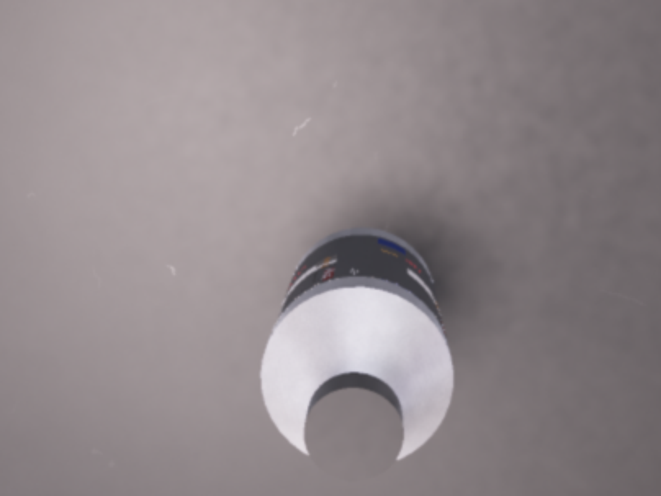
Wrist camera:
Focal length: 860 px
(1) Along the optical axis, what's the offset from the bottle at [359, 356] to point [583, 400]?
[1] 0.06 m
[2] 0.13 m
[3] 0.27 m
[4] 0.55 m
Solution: [2]
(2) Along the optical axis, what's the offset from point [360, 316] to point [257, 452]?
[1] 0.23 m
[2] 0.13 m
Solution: [2]
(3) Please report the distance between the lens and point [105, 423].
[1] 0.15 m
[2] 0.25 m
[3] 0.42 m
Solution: [3]
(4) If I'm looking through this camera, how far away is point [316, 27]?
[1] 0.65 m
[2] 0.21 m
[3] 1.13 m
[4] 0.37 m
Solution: [4]
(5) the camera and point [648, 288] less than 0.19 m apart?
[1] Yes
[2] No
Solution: [2]
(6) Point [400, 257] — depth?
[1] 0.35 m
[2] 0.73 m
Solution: [1]
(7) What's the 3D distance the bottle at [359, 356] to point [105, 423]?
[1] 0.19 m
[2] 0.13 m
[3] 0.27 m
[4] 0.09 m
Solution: [1]
